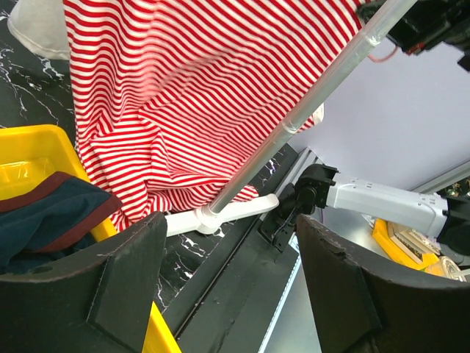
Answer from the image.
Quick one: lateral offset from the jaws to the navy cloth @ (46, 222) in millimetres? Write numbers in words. Left one hundred eighty-six millimetres.
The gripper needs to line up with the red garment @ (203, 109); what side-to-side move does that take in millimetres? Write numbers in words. Left forty-four millimetres.
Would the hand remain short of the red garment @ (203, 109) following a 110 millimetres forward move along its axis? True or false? True.
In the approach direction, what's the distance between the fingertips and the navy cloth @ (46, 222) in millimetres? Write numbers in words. Sixty-six millimetres.
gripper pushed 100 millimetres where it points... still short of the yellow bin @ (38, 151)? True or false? True.
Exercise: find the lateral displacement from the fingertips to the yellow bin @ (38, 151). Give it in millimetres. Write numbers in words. Left two hundred eighty millimetres.
